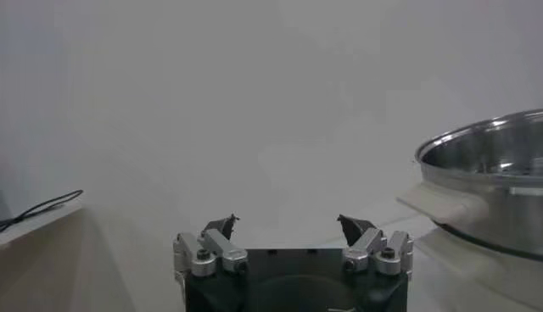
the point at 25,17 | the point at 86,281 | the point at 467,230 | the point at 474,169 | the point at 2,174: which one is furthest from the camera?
the point at 86,281

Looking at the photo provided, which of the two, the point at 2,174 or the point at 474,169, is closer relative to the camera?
the point at 474,169

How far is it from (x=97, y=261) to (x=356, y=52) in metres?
0.772

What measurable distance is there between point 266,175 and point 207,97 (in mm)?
214

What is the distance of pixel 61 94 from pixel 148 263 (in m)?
0.428

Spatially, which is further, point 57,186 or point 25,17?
point 57,186

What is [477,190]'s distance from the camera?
0.242 meters

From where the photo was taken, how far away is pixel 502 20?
1.891 feet

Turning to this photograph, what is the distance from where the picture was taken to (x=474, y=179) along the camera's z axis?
0.792 feet

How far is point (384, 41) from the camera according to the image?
0.584 m

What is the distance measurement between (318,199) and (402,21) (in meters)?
0.423

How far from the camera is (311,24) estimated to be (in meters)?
0.575

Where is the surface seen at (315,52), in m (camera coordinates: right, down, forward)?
(0.089, -0.221, 0.586)

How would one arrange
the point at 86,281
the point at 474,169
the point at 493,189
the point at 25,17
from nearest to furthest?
the point at 493,189, the point at 474,169, the point at 25,17, the point at 86,281

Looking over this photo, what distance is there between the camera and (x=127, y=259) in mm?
673

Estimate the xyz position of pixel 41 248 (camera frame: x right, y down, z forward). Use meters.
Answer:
(-0.554, 0.219, 0.661)

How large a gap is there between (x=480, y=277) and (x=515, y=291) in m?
0.026

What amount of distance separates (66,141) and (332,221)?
628 mm

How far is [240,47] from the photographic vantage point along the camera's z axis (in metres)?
0.579

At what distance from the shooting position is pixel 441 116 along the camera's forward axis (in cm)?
62.0

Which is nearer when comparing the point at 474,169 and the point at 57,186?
the point at 474,169

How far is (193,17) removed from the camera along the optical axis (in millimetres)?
563

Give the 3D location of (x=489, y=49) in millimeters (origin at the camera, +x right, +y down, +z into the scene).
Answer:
(461, -229, 589)
